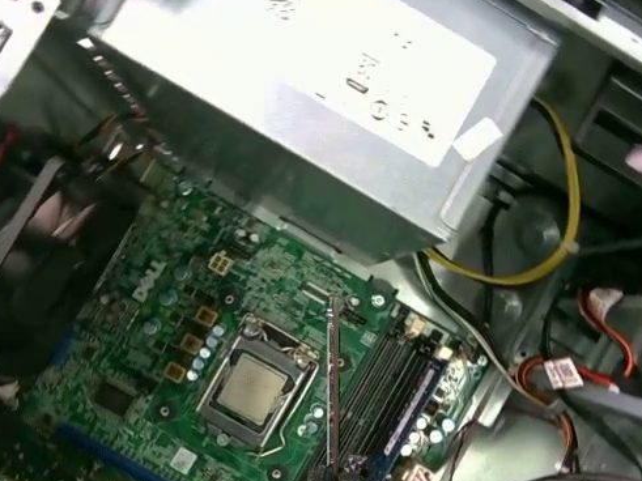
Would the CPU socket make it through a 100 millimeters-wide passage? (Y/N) Y
